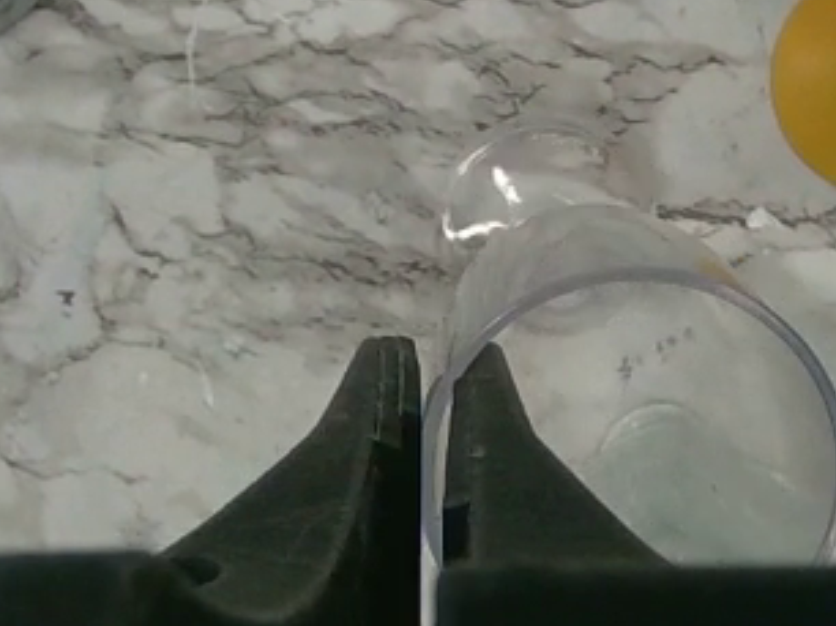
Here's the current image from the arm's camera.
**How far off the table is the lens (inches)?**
approx. 13.7 inches

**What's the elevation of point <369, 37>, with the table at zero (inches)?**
approx. 0.0 inches

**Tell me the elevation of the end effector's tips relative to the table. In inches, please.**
approx. 7.9 inches

